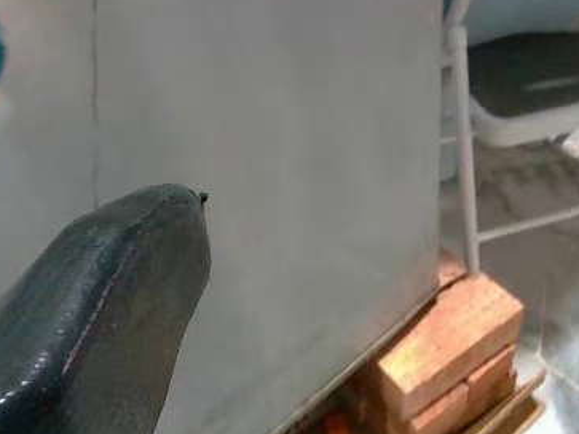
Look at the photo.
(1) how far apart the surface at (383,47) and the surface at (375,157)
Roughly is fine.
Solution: 11 cm
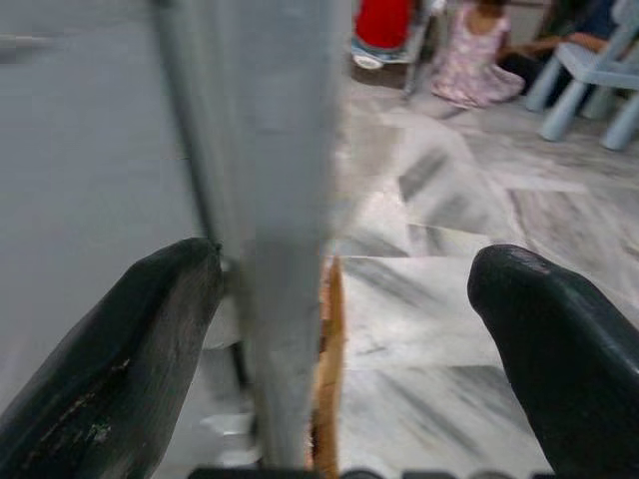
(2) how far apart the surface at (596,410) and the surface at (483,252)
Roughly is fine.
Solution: 4 cm
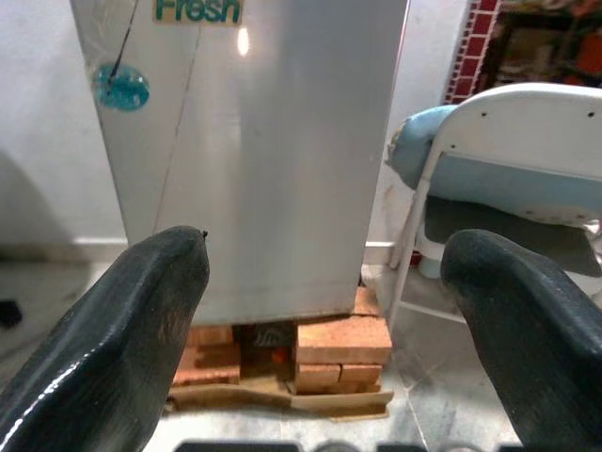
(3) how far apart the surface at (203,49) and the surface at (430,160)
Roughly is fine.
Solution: 49 cm
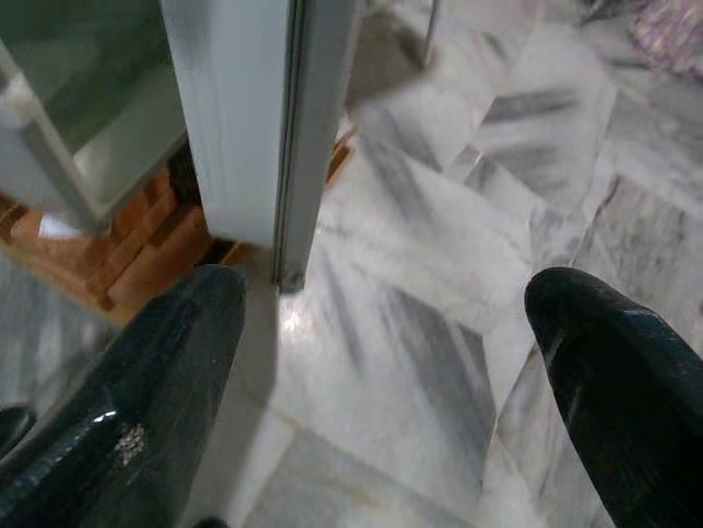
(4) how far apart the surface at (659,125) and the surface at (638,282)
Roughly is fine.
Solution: 58 cm
